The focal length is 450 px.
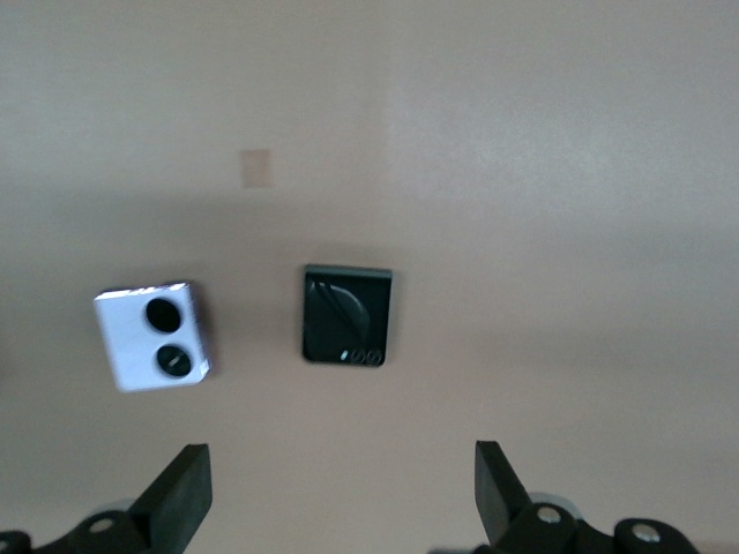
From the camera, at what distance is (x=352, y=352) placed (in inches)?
15.05

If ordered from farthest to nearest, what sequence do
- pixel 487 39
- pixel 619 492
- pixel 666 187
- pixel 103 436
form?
pixel 619 492 > pixel 103 436 > pixel 666 187 > pixel 487 39

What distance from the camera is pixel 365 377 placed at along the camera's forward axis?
0.398 metres

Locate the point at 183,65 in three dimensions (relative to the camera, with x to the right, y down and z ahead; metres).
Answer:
(-0.143, -0.163, 0.334)

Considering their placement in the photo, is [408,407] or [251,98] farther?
[408,407]

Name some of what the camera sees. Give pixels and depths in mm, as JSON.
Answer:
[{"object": "flip phone", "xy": [348, 315], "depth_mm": 374}, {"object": "lavender phone", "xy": [154, 335], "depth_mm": 367}]

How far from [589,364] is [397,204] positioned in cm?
22.5

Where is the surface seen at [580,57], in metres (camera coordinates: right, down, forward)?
(0.159, -0.173, 0.341)

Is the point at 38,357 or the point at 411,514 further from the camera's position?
the point at 411,514

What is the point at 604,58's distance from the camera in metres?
0.342

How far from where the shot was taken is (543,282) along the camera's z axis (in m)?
0.382

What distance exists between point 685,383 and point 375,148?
352 mm

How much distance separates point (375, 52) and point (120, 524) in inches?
13.10

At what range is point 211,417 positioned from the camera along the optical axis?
40.3cm

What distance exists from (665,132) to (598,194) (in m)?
0.070

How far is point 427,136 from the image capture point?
352 mm

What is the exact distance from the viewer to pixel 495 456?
13.5 centimetres

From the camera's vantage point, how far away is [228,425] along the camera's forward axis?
405mm
